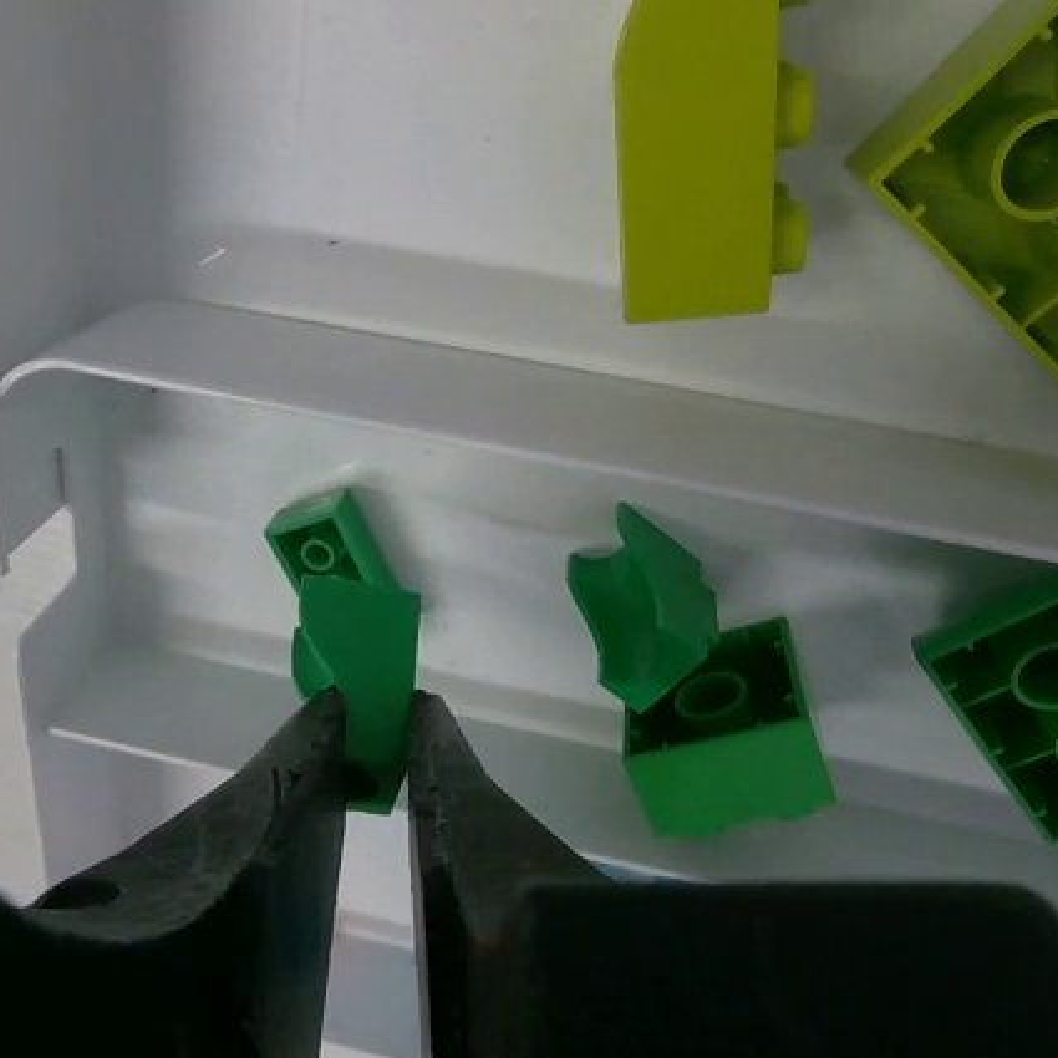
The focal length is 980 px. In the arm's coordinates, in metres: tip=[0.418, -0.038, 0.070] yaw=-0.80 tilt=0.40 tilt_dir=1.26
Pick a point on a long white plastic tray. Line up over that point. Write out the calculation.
Long white plastic tray: at (277, 250)
Spot straight below the gripper: (375, 713)
Offset right in the picture ≈ -0.029 m
Offset up in the picture ≈ 0.058 m
Picture right, in the arm's axes = (cos(yaw), sin(yaw)) = (cos(-0.80), sin(-0.80)) = (0.697, -0.717)
Picture up, in the arm's axes = (-sin(yaw), cos(yaw)) = (0.717, 0.697)
Move = offset right × picture right + offset up × picture up = -0.029 × (0.697, -0.717) + 0.058 × (0.717, 0.697) = (0.021, 0.061) m
Goal = tip + move = (0.418, -0.038) + (0.021, 0.061) = (0.439, 0.023) m
Length of the move = √(0.021² + 0.061²) = 0.065 m
Already lined up (within 0.02 m)? 0.065 ≥ 0.02, so no
